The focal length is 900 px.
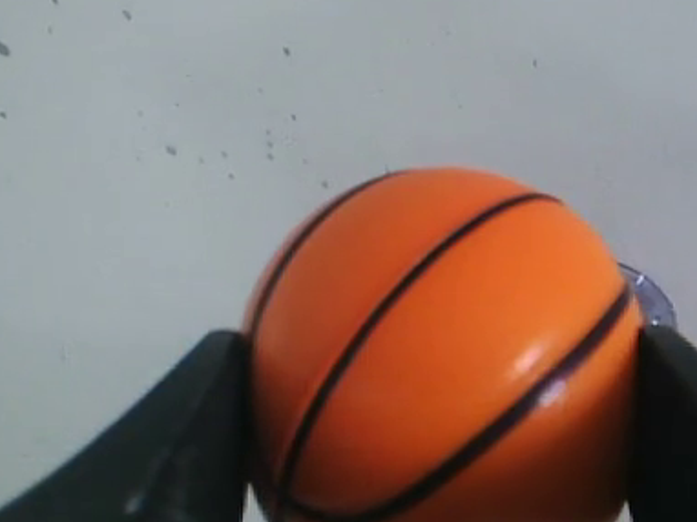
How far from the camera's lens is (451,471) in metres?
0.096

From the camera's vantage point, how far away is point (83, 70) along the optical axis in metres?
0.317

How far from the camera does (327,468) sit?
100 mm

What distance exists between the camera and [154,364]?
38.5cm

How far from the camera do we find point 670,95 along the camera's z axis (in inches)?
8.62

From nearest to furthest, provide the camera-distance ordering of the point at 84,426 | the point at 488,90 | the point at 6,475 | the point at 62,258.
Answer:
the point at 488,90 < the point at 62,258 < the point at 84,426 < the point at 6,475

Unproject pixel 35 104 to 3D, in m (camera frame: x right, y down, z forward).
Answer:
(-0.113, -0.057, 0.338)

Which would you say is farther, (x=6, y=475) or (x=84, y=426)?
(x=6, y=475)

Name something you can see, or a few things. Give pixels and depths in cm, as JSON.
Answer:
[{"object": "orange ball", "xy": [438, 384], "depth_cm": 9.6}]

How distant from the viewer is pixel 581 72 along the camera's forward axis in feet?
0.747

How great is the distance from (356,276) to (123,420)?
0.092 feet

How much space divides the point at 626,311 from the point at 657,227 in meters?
0.142

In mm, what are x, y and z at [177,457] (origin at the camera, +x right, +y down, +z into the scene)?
(-16, 18, 89)

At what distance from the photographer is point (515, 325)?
97 mm

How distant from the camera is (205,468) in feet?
0.307

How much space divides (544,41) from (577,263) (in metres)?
0.138

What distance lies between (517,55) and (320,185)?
8.5cm

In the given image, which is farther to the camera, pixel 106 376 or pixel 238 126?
pixel 106 376
